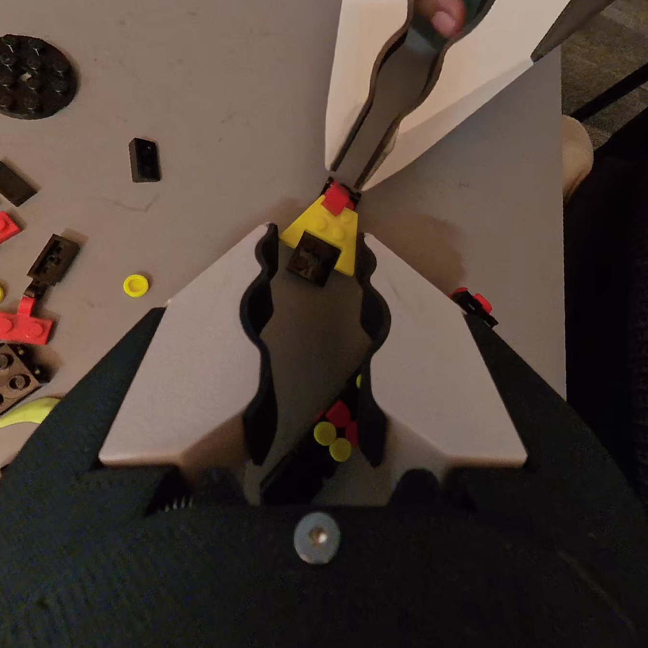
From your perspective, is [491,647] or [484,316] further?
[484,316]

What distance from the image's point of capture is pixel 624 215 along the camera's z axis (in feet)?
0.669

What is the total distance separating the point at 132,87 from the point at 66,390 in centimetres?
11.6

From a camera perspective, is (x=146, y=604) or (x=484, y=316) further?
(x=484, y=316)

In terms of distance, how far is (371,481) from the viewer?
16.0 cm

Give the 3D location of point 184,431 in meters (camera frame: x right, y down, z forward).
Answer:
(-0.024, 0.018, 0.070)

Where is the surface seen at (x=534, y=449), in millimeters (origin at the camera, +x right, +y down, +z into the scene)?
(35, 20, 69)

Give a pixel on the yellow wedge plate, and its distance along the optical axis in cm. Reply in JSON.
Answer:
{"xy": [334, 228], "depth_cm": 14.6}

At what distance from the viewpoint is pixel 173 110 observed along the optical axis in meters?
0.147

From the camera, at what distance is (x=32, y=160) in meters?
0.131

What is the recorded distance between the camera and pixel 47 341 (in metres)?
0.130

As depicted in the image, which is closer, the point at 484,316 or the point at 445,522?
the point at 445,522

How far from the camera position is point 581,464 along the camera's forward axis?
0.067m

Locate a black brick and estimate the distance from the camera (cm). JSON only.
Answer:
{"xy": [311, 262], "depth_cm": 14.5}

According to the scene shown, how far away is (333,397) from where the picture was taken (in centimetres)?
15.8

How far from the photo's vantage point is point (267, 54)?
0.160 meters

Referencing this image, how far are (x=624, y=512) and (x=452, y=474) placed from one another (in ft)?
0.079

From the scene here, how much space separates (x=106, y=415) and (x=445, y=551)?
59 millimetres

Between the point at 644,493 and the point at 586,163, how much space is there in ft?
0.746
